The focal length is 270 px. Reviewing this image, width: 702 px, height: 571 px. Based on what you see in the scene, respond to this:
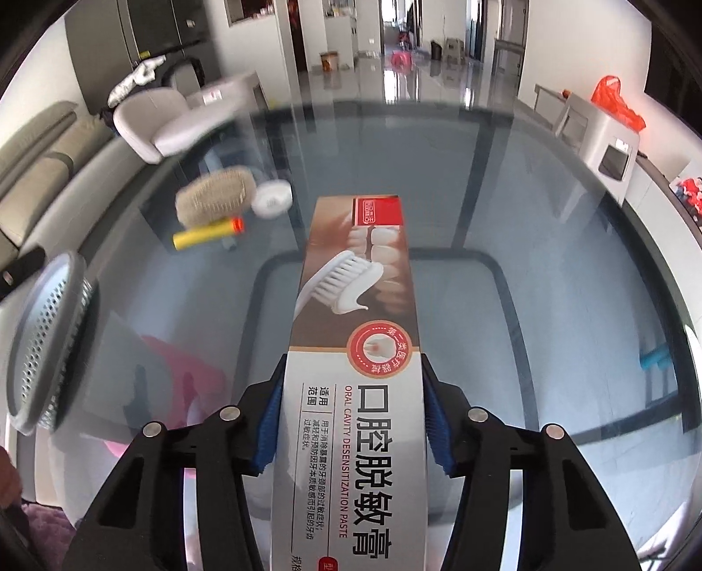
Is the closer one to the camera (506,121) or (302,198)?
(302,198)

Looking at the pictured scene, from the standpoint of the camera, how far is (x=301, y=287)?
0.116 m

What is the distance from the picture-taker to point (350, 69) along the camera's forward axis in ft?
9.707

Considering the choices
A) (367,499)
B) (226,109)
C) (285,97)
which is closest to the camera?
(367,499)

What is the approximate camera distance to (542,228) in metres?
0.219

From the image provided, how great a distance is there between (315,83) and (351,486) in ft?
11.075

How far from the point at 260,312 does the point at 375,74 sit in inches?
143.80

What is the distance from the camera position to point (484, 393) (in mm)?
138

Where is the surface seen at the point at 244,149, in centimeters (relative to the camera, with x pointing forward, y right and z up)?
(35.6, -16.2, 21.0)

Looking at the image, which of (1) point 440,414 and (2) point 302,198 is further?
(2) point 302,198

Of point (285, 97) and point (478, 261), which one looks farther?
point (285, 97)

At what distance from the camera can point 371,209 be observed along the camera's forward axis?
0.146 metres

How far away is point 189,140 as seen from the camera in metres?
0.545

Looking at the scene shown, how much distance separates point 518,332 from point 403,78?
350.0cm

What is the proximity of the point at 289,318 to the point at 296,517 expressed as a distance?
0.407ft

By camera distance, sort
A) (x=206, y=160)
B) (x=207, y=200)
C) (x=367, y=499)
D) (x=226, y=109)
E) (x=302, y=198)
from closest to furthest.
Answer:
(x=367, y=499) < (x=207, y=200) < (x=302, y=198) < (x=206, y=160) < (x=226, y=109)

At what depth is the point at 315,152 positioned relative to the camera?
32.2cm

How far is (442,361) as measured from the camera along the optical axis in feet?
0.497

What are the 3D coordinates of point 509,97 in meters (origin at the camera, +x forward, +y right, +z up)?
(2.298, 1.908, 2.335)

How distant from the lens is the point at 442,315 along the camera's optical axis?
169 millimetres

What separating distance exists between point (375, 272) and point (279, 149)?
12.14 inches

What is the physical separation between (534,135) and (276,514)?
62.2 centimetres

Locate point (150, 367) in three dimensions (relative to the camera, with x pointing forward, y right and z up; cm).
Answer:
(15.6, -15.0, -5.8)
